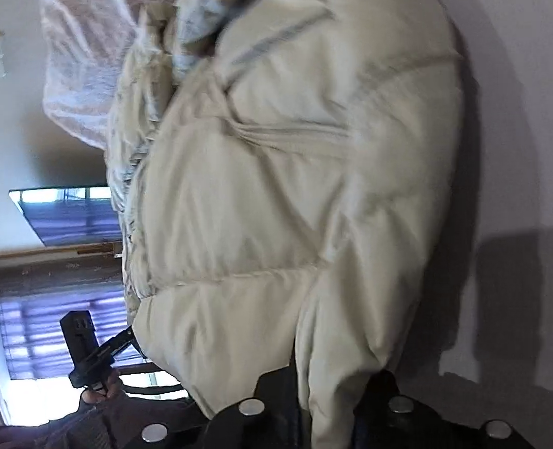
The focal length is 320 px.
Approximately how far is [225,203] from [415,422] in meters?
0.109

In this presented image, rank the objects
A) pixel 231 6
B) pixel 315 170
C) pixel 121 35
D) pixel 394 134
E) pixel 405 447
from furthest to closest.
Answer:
pixel 121 35 > pixel 231 6 > pixel 315 170 > pixel 394 134 > pixel 405 447

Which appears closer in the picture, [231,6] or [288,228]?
[288,228]

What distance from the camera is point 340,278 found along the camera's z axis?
75mm

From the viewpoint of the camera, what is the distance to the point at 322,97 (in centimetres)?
9.8

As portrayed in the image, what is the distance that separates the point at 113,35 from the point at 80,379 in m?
0.608

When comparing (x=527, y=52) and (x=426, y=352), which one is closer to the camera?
(x=527, y=52)

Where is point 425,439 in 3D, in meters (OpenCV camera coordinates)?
(0.031, 0.046, 0.052)

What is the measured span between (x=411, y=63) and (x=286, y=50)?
0.051m

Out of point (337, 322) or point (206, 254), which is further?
point (206, 254)

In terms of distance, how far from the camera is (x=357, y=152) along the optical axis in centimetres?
8.3

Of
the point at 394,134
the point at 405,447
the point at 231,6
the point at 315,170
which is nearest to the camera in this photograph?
the point at 405,447

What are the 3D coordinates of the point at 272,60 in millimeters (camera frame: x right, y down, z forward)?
(-4, -65, 115)

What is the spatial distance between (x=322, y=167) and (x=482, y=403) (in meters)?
0.107

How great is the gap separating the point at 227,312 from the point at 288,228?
46 millimetres

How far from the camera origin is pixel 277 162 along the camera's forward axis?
12.1 centimetres

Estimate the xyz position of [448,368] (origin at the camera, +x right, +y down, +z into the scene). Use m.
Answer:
(0.066, 0.055, 0.102)

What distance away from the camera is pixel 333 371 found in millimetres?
70

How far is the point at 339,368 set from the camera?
0.070m

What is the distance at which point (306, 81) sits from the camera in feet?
0.334

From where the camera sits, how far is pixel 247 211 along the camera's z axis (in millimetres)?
125

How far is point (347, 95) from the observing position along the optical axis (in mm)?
86

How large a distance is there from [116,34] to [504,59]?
641 mm
